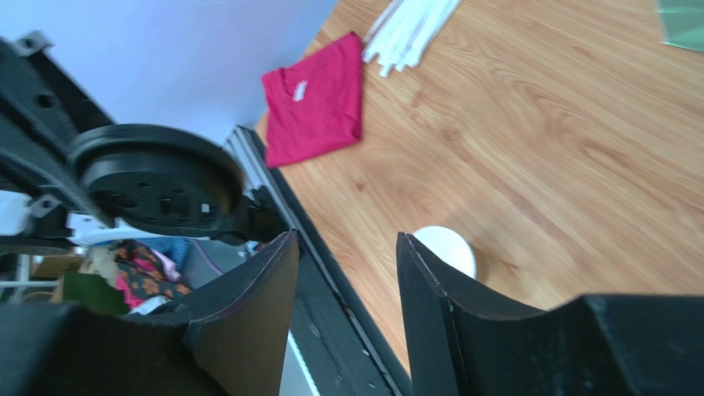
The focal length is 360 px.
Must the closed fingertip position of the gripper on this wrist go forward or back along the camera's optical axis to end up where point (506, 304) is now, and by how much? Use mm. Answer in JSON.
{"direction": "back", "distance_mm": 78}

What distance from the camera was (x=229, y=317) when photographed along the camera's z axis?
0.065m

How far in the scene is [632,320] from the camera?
32 millimetres

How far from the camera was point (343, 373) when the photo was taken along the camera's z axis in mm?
545

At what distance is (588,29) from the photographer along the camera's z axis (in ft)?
1.372

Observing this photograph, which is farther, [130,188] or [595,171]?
[595,171]

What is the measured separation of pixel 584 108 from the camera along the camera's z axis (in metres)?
0.406

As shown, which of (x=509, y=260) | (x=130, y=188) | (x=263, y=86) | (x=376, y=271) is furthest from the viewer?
(x=263, y=86)

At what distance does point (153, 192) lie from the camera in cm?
18.1

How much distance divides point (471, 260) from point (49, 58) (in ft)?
1.264

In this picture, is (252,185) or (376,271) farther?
(252,185)

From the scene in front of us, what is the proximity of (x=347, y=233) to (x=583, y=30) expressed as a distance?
423 millimetres

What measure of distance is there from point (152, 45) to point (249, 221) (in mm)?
381

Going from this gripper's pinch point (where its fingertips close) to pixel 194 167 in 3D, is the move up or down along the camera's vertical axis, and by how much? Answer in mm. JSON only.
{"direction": "up", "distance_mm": 32}

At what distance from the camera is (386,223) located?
55.1cm

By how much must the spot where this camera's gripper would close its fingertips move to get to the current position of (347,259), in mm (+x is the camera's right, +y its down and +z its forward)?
(1, 87, 436)

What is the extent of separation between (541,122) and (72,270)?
1255 mm

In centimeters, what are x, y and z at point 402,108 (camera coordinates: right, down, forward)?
(8.8, -14.2, 57.1)

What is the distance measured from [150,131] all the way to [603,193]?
428 mm

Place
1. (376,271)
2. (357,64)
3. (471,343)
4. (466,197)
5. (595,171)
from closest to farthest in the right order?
(471,343)
(595,171)
(466,197)
(376,271)
(357,64)

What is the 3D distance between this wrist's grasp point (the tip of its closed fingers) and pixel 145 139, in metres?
0.103

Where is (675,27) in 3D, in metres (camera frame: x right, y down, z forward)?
(0.317, -0.164, 0.341)

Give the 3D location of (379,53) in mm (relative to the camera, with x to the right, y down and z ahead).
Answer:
(56, -252, 620)

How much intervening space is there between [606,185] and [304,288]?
1.546 ft

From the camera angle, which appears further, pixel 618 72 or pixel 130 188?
pixel 618 72

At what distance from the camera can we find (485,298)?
0.077 meters

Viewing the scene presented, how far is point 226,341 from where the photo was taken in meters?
0.064
